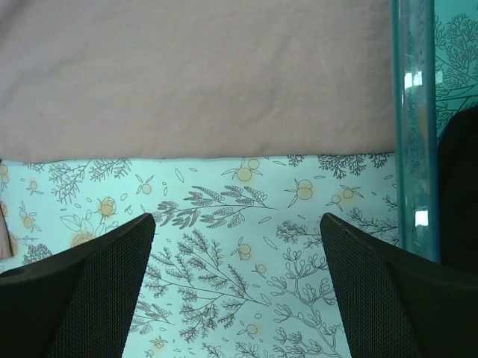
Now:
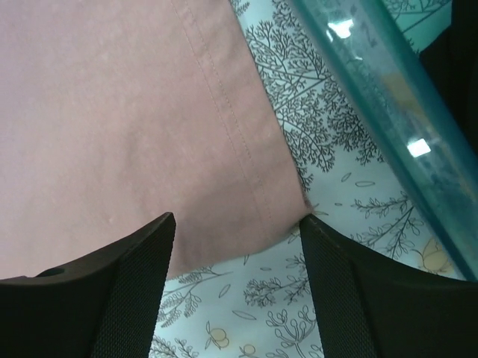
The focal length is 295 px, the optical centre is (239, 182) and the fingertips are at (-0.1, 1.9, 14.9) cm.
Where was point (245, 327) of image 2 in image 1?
[266, 252]
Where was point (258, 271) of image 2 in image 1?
[296, 216]
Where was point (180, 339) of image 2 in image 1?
[215, 241]
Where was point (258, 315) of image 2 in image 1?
[279, 247]
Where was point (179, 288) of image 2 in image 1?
[233, 205]
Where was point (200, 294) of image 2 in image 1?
[246, 215]
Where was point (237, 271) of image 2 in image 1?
[281, 210]
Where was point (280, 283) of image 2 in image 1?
[306, 231]
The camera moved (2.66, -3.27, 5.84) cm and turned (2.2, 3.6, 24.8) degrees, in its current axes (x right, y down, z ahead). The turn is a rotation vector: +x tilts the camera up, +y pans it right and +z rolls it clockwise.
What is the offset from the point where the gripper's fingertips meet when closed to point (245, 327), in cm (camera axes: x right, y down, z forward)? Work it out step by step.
Match in image 1: (266, 252)
Lens distortion: small
Without the rotation = (266, 252) rotated by (-2.2, -3.6, -24.8) degrees = (277, 249)
Shift in y = 249 - 327 = -78 px
Pixels from centre = 249 - 182 = 67 px
Depth = (focal length × move down - pixels from centre × move ahead) / shift = (295 × (-3.27) - 67 × 5.84) / (-78) = (-964.65 - 391.28) / (-78) = -1355.93 / (-78) = 17.4 cm
Right of the camera ≈ 0.4 cm
Down from the camera ≈ 8.7 cm
From the fingertips = (right, down, depth) - fingertips = (0.4, 8.7, 17.4) - (-0.1, 1.9, 14.9) = (0.5, 6.8, 2.5) cm
If I closed now, would that point be between the fingertips? no
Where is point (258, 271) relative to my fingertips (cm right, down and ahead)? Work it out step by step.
Match in image 1: (296, 216)
Lens distortion: small
Without the rotation = (296, 216) rotated by (-2.2, -3.6, -24.8) degrees = (289, 204)
Shift in y = 204 - 271 = -67 px
Pixels from centre = 204 - 182 = 22 px
Depth = (focal length × move down - pixels from centre × move ahead) / shift = (295 × (-3.27) - 22 × 5.84) / (-67) = (-964.65 - 128.48) / (-67) = -1093.13 / (-67) = 16.3 cm
Right of the camera = (x - centre x) × depth / focal length = (258 - 239) × 16.3 / 295 = 1.0 cm
Down from the camera = (y - centre y) × depth / focal length = (271 - 182) × 16.3 / 295 = 4.9 cm
From the fingertips = (right, down, depth) - fingertips = (1.0, 4.9, 16.3) - (-0.1, 1.9, 14.9) = (1.1, 3.0, 1.4) cm
If I closed now, would that point be between the fingertips? no
